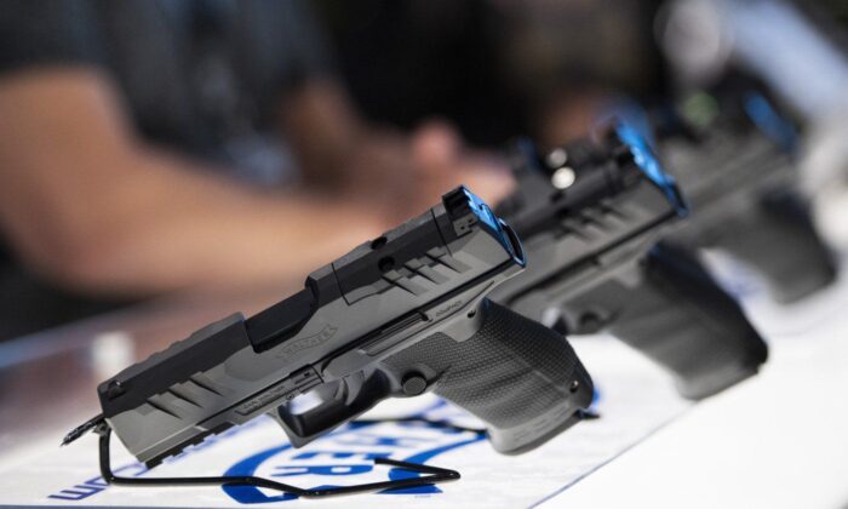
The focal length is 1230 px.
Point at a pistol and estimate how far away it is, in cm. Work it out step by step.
Position in the image: (366, 347)
Endpoints: (68, 438), (555, 332)
Apparent size = sqrt((555 - 68)^2 + (438 - 332)^2) = 498 px
Actual size: about 20.5 cm
Distance = focal length * actual size / apparent size = 1230 * 20.5 / 498 = 50.6 cm
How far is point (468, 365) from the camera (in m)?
0.528
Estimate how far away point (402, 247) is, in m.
0.487
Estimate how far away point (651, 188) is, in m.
0.595
